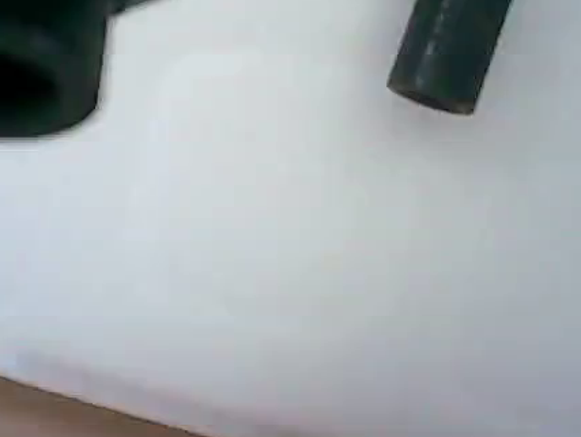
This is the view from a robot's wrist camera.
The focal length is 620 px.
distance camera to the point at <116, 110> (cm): 27.8
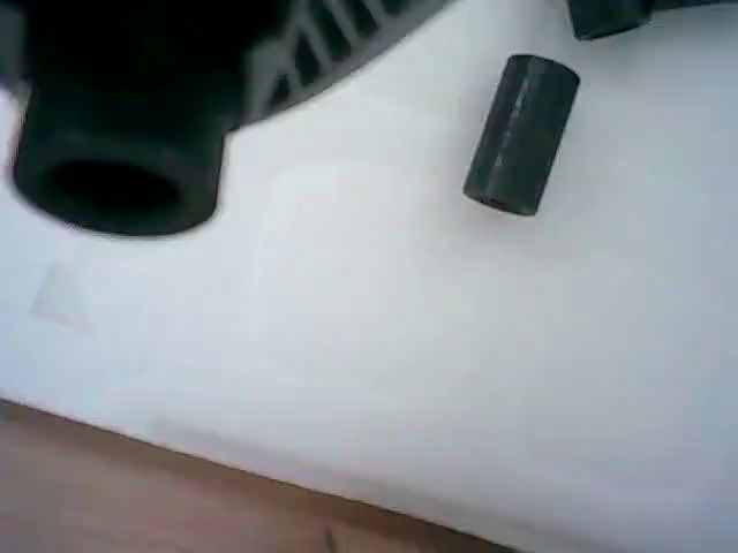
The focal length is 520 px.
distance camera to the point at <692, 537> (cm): 28.5
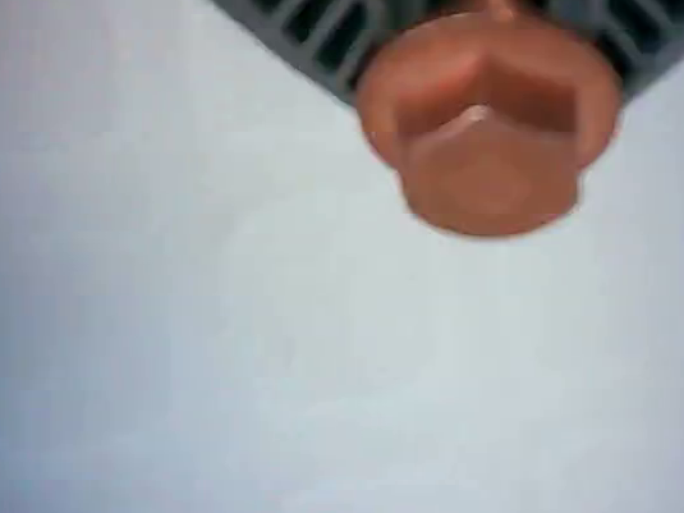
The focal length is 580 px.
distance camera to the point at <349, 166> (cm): 30.9
